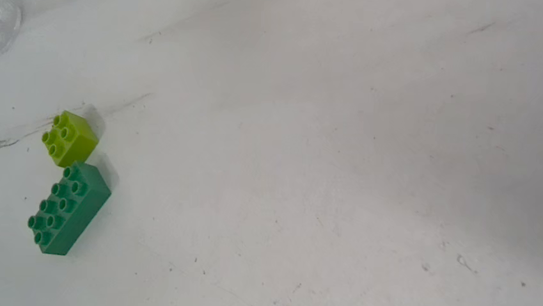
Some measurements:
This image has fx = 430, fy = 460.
(1) How wide is the dark green lego brick at 82,191 from the gripper's point of view? No need to be exact. Reply in plain English.
Solution: The width of the dark green lego brick at 82,191 is 4 cm.
(2) What's the depth of the dark green lego brick at 82,191 in this frame? No need to be exact. Reply in plain English.
Solution: The range from the camera to the dark green lego brick at 82,191 is 32 cm.
